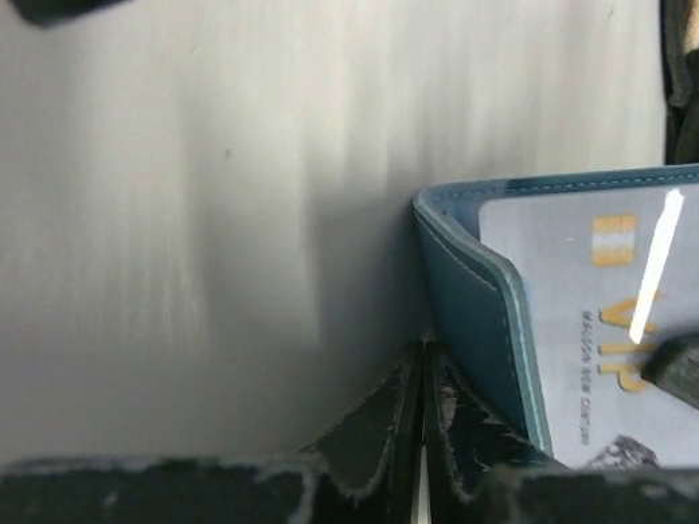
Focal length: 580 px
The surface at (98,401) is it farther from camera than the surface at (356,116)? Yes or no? no
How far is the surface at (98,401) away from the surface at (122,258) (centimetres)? 2.0 centimeters
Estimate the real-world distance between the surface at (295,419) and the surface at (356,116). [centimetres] 6.4 centimeters
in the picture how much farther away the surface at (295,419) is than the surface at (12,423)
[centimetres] 4.0 centimeters
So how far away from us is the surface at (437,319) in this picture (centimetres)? 13.8 centimeters
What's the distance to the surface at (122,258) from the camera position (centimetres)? 8.8 centimeters
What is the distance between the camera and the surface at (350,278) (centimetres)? 12.8 centimeters
